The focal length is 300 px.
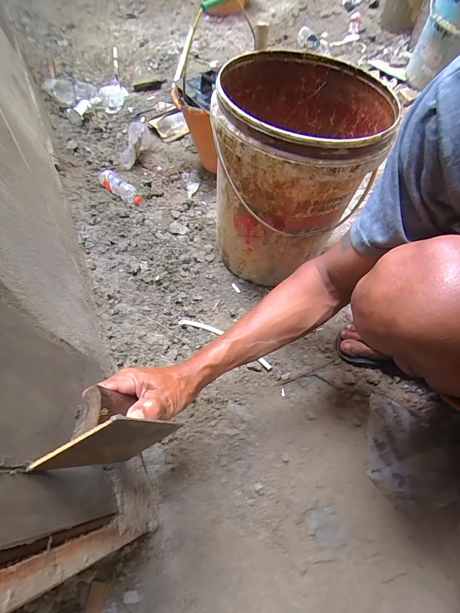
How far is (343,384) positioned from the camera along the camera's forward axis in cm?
59.8

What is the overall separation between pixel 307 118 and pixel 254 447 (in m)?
0.663

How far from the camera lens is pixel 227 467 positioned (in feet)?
1.596

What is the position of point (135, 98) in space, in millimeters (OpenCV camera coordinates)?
(-382, -836, 1191)

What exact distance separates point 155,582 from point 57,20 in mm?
2064

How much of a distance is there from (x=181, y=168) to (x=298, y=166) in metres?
0.663

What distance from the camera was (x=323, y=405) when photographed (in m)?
0.575

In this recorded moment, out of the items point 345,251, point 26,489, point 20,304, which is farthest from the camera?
point 345,251

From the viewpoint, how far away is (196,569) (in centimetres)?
40.9

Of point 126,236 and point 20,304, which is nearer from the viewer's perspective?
point 20,304

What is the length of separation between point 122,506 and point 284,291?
1.109 feet

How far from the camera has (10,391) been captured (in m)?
0.245

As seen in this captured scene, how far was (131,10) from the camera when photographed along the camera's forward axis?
5.150 ft

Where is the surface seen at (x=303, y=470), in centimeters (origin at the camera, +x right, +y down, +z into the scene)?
(12.4, 27.7, 50.2)

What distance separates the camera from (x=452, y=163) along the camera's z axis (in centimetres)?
24.0

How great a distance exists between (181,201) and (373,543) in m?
0.870

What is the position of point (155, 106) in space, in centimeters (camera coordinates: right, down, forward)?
(-29.4, -78.6, 116.1)

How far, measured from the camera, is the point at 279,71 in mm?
563

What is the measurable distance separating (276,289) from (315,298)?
0.056 meters

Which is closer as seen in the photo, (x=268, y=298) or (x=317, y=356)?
(x=268, y=298)

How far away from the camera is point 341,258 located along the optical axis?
15.23 inches

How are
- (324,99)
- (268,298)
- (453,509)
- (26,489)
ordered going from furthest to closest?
(324,99) → (453,509) → (268,298) → (26,489)
